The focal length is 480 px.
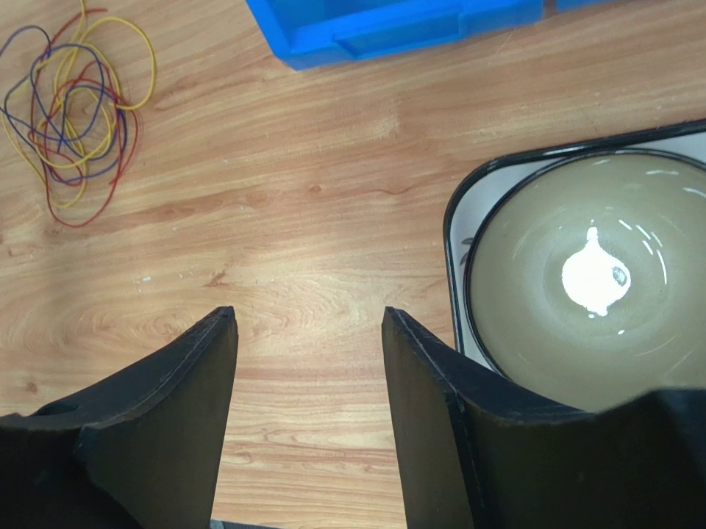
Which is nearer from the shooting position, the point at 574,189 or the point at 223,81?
the point at 574,189

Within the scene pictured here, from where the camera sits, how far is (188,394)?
9.0 cm

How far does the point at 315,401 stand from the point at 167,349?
0.882 ft

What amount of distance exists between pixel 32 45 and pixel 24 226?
17.9 cm

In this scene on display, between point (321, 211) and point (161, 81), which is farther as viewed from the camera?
point (161, 81)

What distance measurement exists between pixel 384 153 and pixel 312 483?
252 millimetres

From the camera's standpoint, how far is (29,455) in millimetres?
44

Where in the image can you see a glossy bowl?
(529, 309)

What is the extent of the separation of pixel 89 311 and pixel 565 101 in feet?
1.39

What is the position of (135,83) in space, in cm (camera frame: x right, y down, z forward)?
(-18.9, -15.8, 39.5)

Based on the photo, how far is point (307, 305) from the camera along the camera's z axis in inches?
13.98

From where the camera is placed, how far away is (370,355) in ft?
1.12

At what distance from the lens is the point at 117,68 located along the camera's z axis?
40.1 cm

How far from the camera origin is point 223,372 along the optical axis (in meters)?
0.12

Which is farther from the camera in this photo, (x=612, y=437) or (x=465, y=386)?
(x=465, y=386)

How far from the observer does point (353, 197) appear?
338mm

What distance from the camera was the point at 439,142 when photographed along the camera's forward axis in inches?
12.50

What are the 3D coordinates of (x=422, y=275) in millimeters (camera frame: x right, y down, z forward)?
(46, 8, 326)
